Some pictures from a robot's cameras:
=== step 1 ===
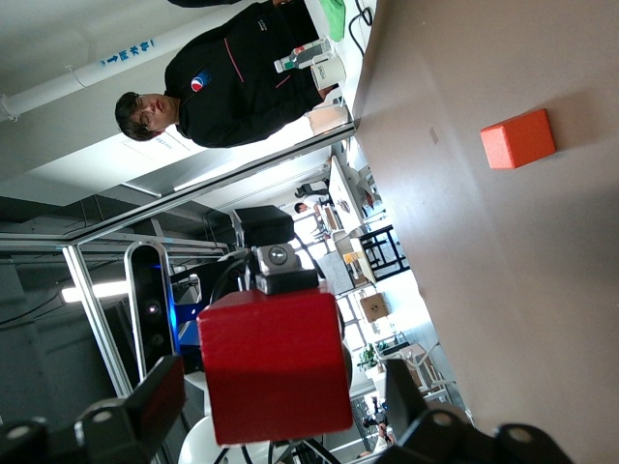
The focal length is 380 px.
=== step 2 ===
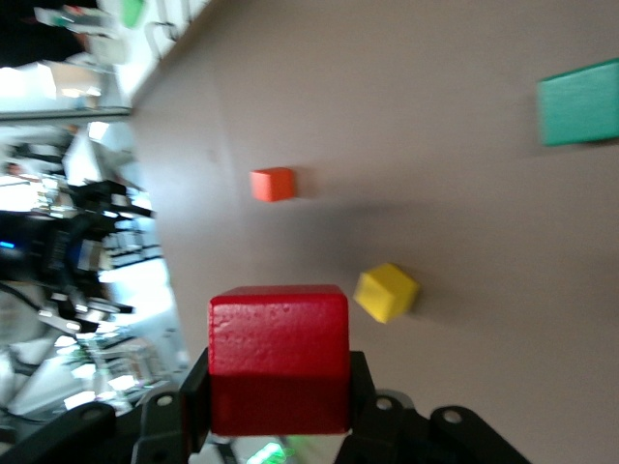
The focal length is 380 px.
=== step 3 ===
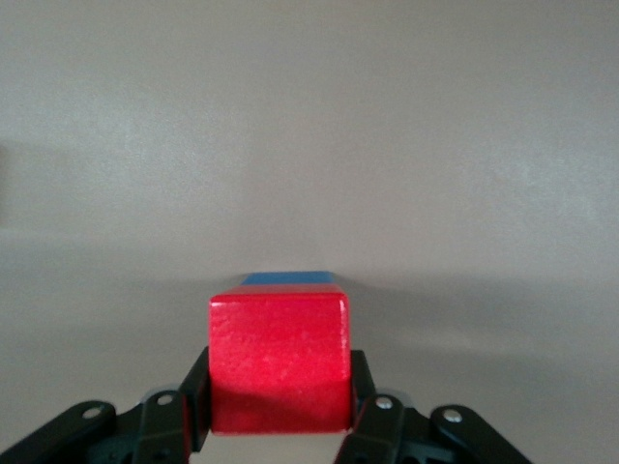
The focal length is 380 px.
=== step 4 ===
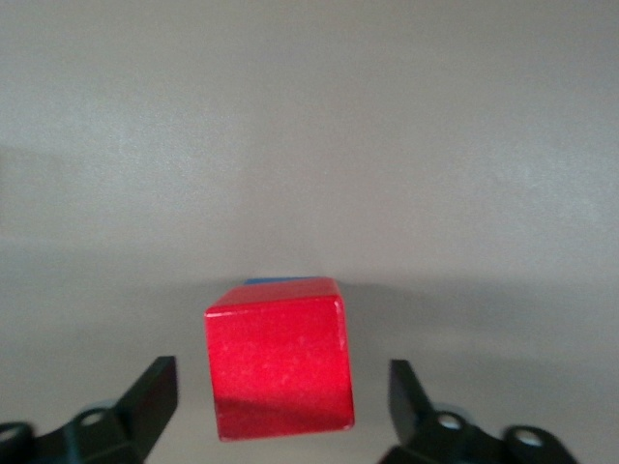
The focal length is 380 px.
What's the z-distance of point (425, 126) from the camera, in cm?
22 centimeters.
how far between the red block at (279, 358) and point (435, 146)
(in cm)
16 centimeters.
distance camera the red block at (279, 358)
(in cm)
13 centimeters.
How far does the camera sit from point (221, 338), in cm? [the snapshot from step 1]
13 centimeters.
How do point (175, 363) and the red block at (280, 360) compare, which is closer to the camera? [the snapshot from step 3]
The red block at (280, 360).
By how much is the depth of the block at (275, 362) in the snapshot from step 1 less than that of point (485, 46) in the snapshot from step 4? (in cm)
9 centimeters.
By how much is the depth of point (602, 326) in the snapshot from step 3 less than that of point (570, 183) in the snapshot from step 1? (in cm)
16 centimeters.
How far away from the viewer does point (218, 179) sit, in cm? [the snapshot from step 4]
23 centimeters.
